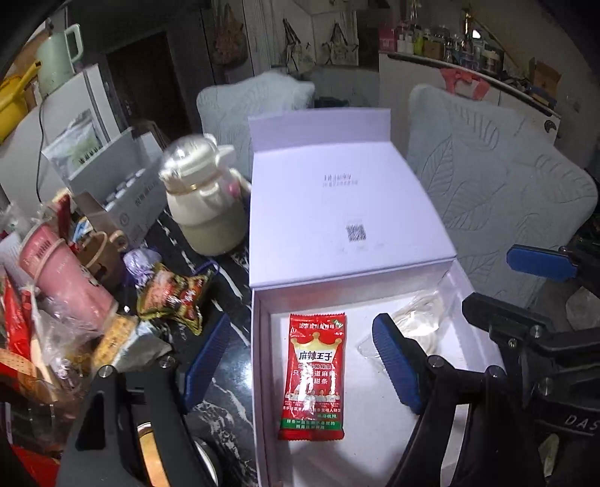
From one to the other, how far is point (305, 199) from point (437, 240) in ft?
0.518

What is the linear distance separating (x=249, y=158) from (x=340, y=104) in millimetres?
1541

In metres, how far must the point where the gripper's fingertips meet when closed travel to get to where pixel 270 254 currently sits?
0.107

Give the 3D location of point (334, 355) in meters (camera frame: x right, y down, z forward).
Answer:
(0.034, 0.100, 0.207)

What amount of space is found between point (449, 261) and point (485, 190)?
25.1 cm

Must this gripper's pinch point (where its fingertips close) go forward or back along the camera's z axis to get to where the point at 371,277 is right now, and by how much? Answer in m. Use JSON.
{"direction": "forward", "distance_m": 0.085}

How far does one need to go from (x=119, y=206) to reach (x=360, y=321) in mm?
412

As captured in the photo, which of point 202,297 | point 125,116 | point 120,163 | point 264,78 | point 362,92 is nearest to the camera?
point 202,297

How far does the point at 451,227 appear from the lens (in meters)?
0.383

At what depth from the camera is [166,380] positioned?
0.210 feet

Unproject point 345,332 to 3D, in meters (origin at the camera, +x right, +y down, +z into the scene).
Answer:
(0.049, 0.083, 0.230)

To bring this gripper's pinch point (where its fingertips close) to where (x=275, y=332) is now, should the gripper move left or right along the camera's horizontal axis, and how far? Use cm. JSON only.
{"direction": "left", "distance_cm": 2.5}

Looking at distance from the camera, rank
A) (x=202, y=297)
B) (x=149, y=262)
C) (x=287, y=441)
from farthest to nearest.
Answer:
(x=149, y=262) → (x=202, y=297) → (x=287, y=441)

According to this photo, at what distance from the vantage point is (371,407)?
0.577 ft

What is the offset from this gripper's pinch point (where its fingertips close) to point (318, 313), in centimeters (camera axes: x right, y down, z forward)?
(2.1, 3.1, 11.6)

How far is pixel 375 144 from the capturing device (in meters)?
0.320

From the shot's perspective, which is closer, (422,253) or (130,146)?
(422,253)

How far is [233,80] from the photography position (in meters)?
1.610

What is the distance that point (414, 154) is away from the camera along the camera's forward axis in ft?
1.260

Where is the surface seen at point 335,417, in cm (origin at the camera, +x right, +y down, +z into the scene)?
(3.3, 14.7, 16.7)

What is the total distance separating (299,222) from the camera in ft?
0.805

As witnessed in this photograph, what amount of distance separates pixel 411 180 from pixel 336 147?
123mm

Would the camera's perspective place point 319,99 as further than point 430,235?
Yes

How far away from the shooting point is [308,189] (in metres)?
0.270

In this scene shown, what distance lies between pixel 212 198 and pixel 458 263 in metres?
0.285

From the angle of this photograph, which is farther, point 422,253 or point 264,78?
point 264,78

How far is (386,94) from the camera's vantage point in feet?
3.819
